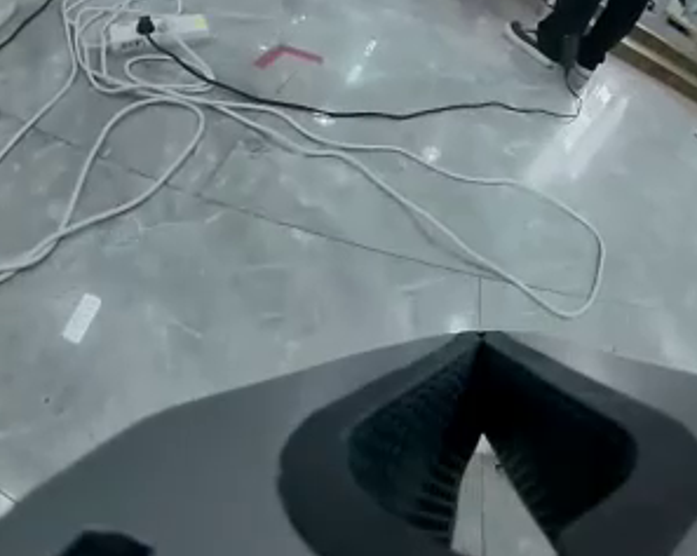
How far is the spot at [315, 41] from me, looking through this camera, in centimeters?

74

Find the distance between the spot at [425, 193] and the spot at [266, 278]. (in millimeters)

278

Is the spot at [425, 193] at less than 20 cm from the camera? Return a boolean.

false

